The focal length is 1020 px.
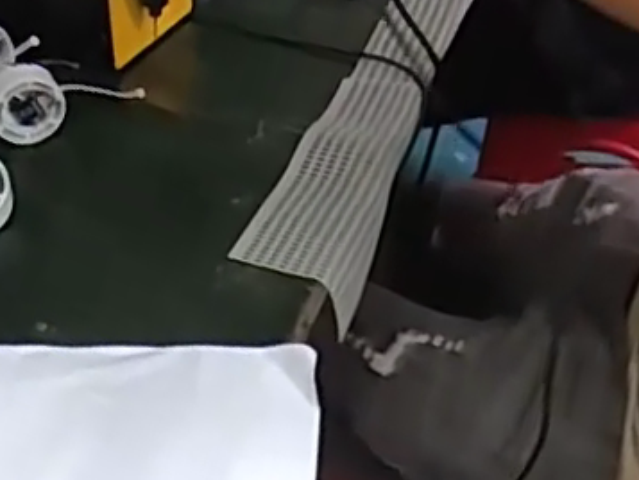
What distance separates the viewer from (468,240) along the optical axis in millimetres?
988

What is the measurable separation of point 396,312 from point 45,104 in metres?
0.306

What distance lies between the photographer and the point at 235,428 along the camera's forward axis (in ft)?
1.642

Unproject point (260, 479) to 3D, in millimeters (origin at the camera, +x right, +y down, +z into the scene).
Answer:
(-29, 113, 486)

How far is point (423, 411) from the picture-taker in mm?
726

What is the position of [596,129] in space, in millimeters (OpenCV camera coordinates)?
(331, -136, 1323)

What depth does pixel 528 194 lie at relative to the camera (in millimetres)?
977

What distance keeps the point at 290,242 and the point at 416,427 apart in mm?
176

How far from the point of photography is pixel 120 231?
70.7 cm

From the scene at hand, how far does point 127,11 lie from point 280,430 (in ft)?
1.343

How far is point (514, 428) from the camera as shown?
70.9cm

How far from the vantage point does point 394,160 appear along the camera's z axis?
715mm

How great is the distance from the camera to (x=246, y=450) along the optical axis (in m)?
0.494

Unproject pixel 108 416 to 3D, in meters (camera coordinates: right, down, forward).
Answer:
(-0.107, 0.090, 0.509)

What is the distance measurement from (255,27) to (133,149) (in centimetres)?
20.8

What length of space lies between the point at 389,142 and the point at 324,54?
16.3 cm

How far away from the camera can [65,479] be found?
48.1 centimetres

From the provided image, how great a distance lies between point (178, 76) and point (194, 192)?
12.1 centimetres
